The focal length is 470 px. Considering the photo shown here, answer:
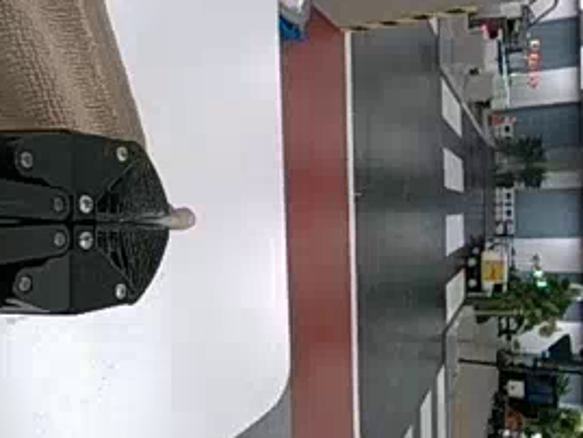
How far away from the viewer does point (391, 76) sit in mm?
3991

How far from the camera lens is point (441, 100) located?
20.442ft

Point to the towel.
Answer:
(37, 48)

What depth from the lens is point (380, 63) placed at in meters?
3.67

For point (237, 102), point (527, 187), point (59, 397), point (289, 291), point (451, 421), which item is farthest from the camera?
point (527, 187)

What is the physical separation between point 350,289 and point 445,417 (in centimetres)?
401.1

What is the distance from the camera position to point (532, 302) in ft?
25.91

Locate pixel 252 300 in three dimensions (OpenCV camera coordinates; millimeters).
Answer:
(-33, 71, 417)

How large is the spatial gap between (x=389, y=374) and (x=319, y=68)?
8.026 ft

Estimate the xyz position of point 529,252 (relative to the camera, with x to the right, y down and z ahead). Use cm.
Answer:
(720.1, 101.6, 1367.7)

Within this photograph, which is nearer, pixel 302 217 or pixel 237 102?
pixel 237 102

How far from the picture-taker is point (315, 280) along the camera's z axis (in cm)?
247.4

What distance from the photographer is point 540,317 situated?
25.270ft

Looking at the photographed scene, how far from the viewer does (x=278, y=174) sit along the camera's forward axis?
461 millimetres

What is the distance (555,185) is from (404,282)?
11457 millimetres

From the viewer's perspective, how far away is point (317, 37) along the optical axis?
256.9 centimetres

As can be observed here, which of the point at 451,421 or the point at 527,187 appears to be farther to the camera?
the point at 527,187

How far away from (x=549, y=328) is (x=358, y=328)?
20.261 ft
